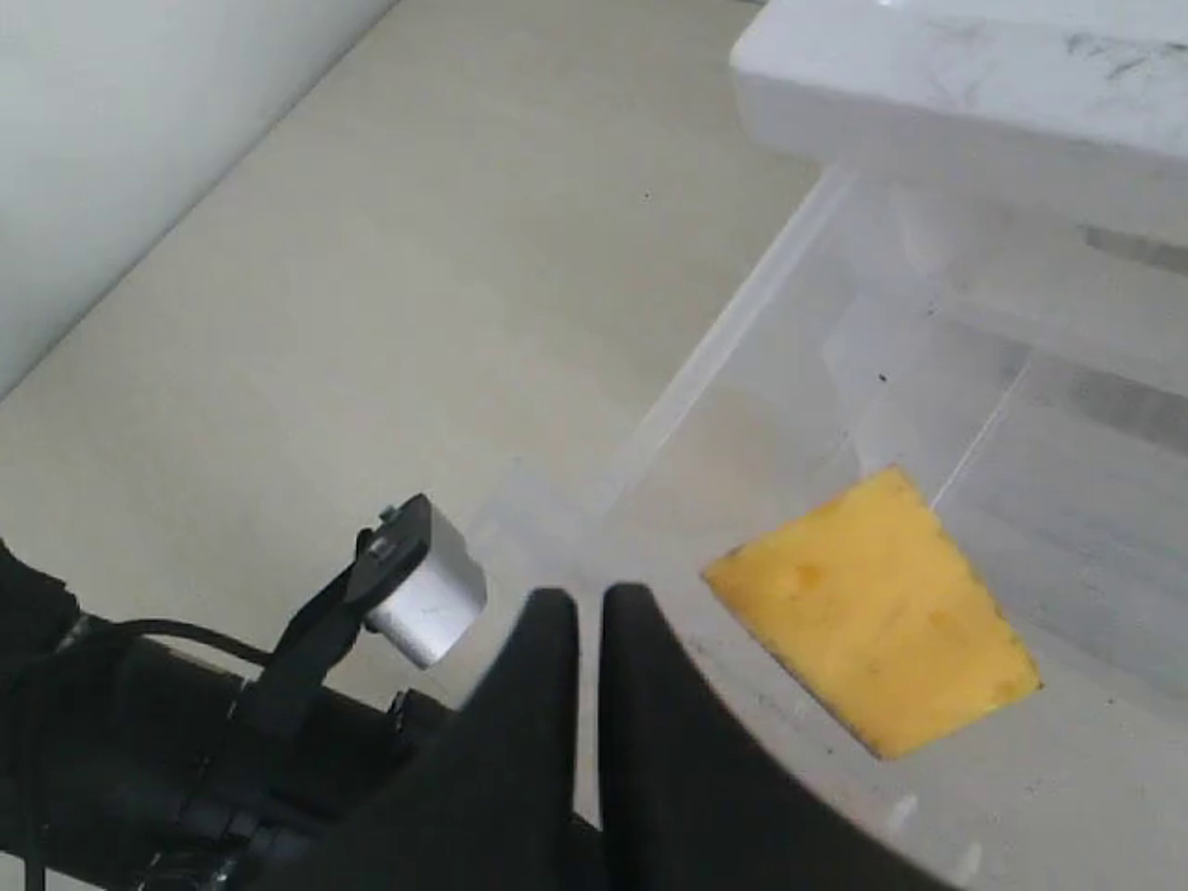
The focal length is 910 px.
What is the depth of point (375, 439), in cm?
48.7
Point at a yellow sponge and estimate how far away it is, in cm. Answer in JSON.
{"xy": [873, 633], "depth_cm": 15.0}
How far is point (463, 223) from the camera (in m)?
0.554
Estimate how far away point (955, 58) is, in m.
0.141
